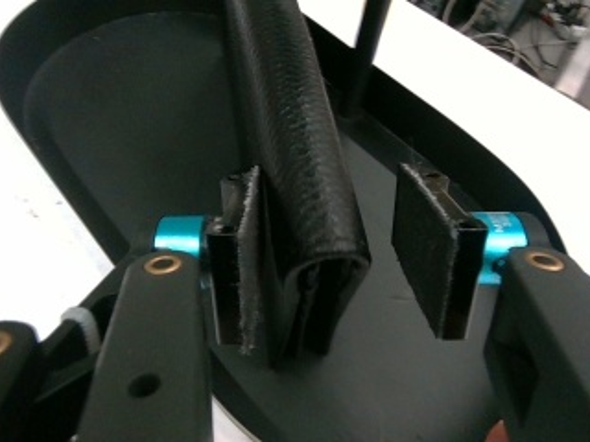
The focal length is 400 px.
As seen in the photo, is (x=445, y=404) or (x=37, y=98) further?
(x=37, y=98)

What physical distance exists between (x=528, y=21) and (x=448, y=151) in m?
1.697

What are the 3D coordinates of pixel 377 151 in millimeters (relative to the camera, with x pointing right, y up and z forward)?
(44, 37, 213)

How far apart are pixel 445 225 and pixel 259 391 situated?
9.8 cm

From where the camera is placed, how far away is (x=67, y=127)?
205 millimetres

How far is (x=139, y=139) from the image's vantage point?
8.08 inches

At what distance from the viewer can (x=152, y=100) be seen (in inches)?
8.69

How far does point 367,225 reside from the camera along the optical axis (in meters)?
0.189

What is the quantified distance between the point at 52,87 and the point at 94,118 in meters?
0.035

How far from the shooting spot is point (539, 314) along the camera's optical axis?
6.4 cm

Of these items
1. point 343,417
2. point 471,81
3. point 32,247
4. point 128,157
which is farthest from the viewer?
point 471,81

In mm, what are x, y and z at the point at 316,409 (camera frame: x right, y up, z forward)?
(8, -68, 144)

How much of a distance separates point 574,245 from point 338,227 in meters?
0.164

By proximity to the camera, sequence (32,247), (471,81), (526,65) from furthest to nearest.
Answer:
1. (526,65)
2. (471,81)
3. (32,247)

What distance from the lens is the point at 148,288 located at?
0.066m

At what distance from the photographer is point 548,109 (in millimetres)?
261

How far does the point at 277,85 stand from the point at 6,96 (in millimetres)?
143

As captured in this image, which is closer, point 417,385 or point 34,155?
point 417,385

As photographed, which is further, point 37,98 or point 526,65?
point 526,65

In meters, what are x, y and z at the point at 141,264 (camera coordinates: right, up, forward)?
(-0.028, -0.008, 0.073)

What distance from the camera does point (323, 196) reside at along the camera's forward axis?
0.327 ft

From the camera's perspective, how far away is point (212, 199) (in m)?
0.189

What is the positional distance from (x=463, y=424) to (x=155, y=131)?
19.2cm
